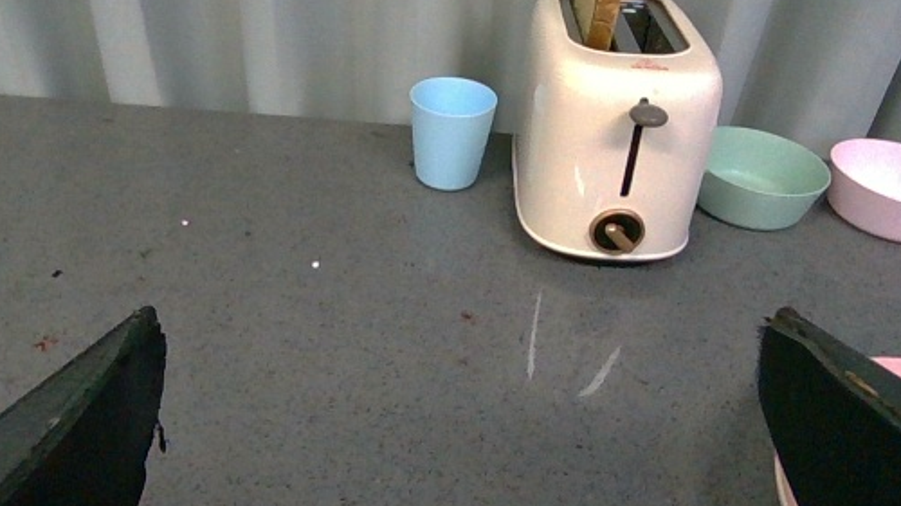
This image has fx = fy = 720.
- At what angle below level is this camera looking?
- approximately 37 degrees
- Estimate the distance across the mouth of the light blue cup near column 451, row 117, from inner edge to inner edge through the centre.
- approximately 7.0 cm
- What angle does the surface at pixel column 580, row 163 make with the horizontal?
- approximately 89 degrees
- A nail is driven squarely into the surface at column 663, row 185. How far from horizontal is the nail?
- approximately 2 degrees
